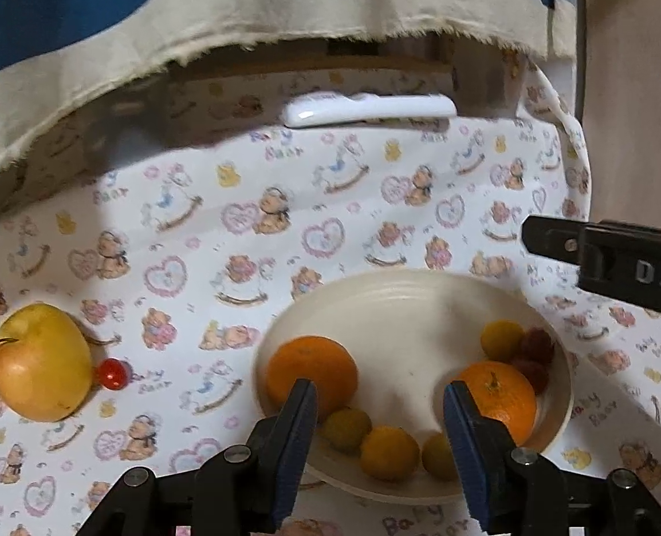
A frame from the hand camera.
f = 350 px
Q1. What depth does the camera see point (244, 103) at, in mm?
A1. Looks like 323 mm.

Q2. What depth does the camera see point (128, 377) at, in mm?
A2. Looks like 237 mm.

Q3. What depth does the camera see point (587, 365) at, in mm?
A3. Looks like 200 mm.

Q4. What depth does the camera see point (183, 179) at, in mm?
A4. Looks like 232 mm.

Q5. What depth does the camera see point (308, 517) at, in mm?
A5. Looks like 141 mm.

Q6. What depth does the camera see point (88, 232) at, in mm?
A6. Looks like 218 mm.

